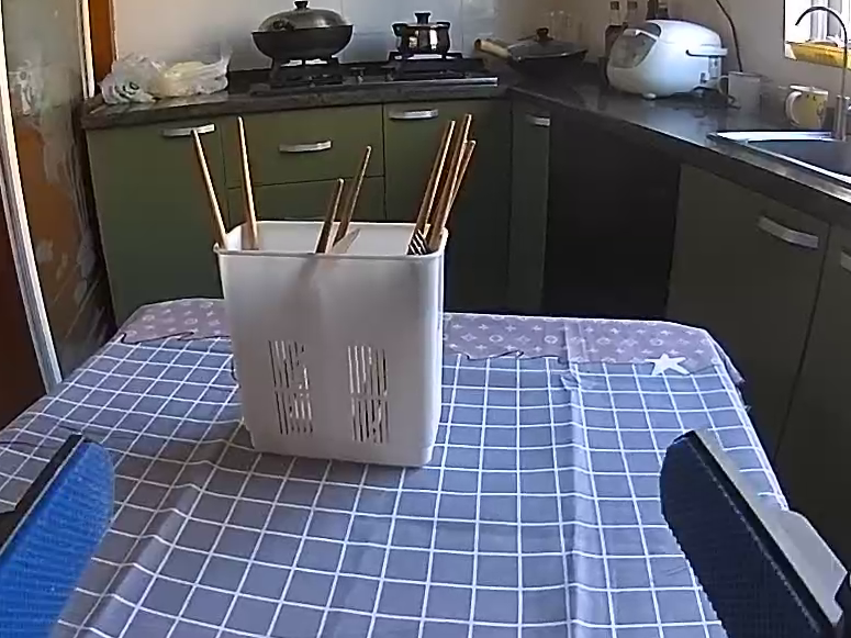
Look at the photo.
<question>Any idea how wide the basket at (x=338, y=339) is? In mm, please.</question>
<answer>138 mm.</answer>
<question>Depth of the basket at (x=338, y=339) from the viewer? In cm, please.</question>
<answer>42.4 cm.</answer>
